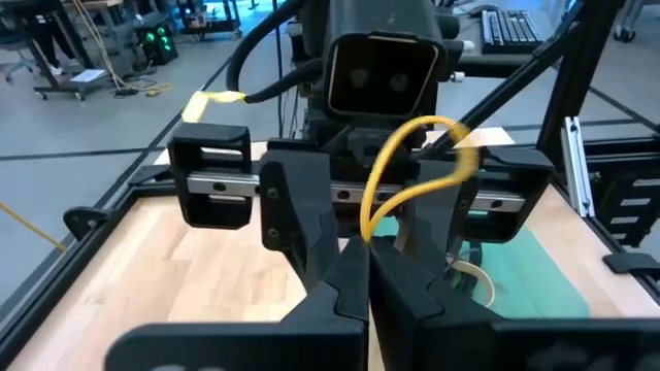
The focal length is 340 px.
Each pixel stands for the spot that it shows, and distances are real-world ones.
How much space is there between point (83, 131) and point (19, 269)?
168.9 cm

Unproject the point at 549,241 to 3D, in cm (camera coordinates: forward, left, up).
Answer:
(44.4, -29.0, -7.1)

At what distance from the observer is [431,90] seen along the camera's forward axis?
0.15 meters

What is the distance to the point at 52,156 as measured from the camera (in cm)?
260.3

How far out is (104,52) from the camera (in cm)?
370.9

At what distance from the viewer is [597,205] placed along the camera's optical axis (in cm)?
59.1

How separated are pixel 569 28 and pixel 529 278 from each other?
0.33 meters

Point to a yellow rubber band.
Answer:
(414, 164)

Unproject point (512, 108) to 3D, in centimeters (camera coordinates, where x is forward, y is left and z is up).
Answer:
(268.5, -145.0, 65.1)

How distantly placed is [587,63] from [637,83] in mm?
3391

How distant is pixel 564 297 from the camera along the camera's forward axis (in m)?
0.31

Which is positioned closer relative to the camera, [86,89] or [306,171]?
[306,171]

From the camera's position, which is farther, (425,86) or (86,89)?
(86,89)

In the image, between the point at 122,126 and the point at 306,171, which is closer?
the point at 306,171

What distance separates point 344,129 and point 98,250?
0.50m

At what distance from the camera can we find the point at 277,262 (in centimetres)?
45.3

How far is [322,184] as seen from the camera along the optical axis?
0.14 meters

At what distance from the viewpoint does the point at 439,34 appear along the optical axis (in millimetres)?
137
